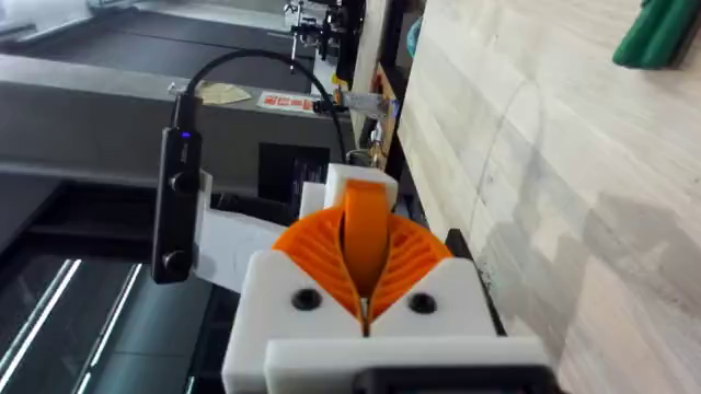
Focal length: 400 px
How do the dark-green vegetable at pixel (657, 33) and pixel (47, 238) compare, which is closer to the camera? The dark-green vegetable at pixel (657, 33) is closer to the camera.
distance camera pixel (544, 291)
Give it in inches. It's roughly 12.3in from the lens.
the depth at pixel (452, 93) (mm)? Approximately 562mm.
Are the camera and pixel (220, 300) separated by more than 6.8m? no
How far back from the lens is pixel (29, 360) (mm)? 2759mm or so.
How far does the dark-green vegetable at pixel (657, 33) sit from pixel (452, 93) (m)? Roughly 0.355m in a straight line.
